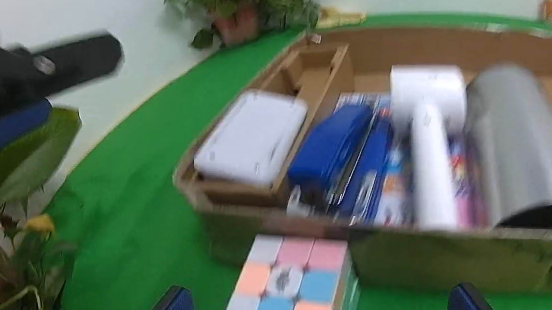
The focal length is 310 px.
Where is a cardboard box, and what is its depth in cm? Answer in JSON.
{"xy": [400, 256], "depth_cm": 15.5}
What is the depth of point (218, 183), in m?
0.202
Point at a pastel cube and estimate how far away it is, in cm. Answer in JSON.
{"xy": [295, 250], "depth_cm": 16.0}
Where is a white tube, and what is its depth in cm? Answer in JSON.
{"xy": [434, 198], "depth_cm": 14.8}
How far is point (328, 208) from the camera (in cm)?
16.3
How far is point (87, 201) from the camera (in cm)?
37.4
